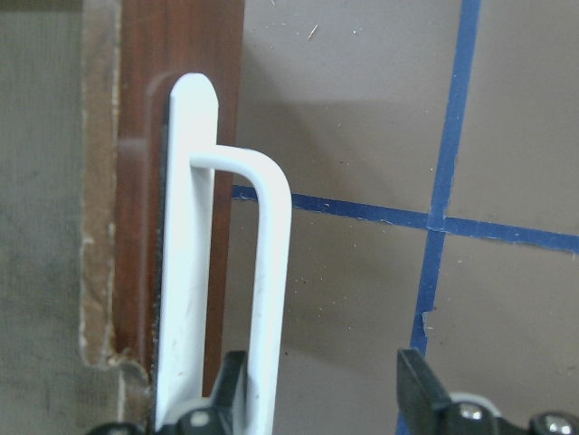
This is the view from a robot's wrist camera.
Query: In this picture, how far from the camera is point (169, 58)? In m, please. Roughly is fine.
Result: 0.12 meters
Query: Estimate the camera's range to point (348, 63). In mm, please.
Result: 261 millimeters
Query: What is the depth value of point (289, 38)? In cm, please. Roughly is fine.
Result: 27 centimeters
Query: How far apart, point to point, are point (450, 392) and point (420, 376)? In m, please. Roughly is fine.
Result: 0.15 meters
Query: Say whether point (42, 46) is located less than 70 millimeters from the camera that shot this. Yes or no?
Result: No
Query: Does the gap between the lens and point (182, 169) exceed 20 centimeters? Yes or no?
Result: No
